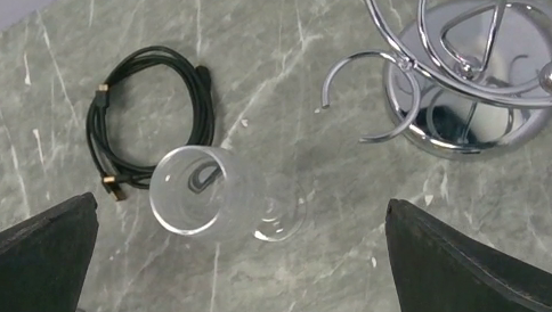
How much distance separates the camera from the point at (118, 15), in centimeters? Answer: 58.8 centimeters
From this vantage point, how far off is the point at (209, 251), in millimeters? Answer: 505 millimeters
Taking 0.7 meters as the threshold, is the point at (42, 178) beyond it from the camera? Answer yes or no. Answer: no
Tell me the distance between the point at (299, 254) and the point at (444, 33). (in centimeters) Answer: 24.9 centimeters
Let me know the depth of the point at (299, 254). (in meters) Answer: 0.477 meters
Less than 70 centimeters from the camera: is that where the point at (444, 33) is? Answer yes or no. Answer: yes
